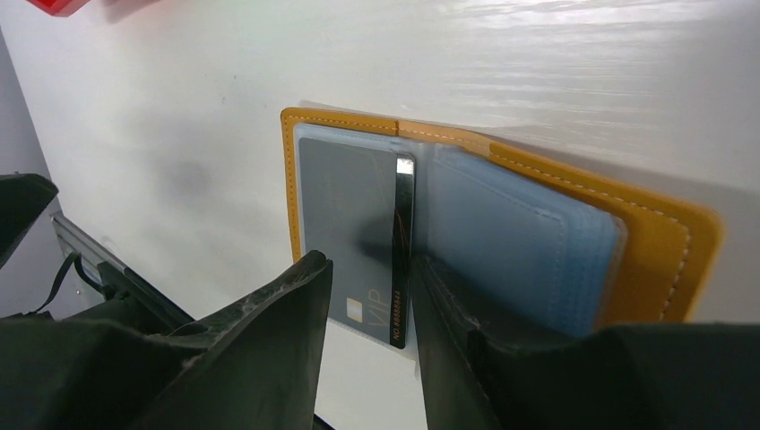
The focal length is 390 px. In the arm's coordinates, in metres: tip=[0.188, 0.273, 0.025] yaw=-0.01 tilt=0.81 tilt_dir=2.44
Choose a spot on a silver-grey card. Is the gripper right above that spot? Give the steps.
Silver-grey card: pixel (357, 179)
Spot straight below the gripper: (382, 253)
Gap right in the image: about -0.013 m
Gap up in the image: about 0.028 m
Image right, in the arm's axes = (cos(yaw), sin(yaw)) = (cos(-0.01), sin(-0.01)) = (1.000, -0.010)
Image up, in the arm's axes = (-sin(yaw), cos(yaw)) = (0.010, 1.000)
Move = gap right * image right + gap up * image up = -0.013 * (1.000, -0.010) + 0.028 * (0.010, 1.000) = (-0.013, 0.028) m
New position = tip + move = (0.188, 0.273) + (-0.013, 0.028) = (0.175, 0.301) m
Distance to move = sqrt((-0.013)^2 + 0.028^2) = 0.031 m
Lined up (within 0.02 m)? 0.031 >= 0.02, so no
